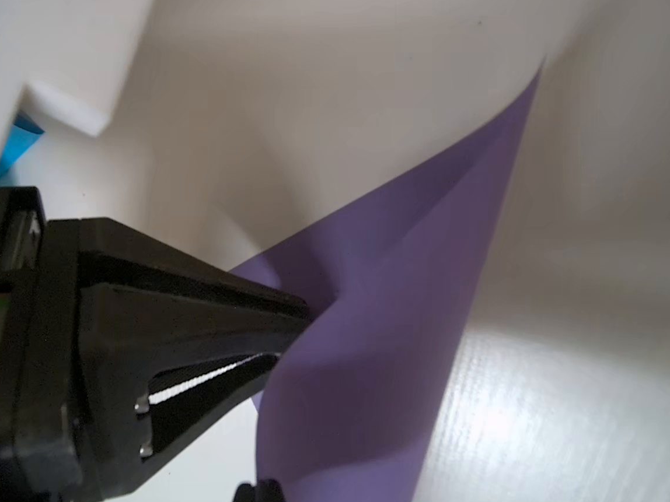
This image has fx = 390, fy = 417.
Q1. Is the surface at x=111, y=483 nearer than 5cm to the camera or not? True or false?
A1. False

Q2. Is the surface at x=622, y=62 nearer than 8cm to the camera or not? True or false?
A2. False

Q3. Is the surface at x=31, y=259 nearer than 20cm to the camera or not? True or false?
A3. True

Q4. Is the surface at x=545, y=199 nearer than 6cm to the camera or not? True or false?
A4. False

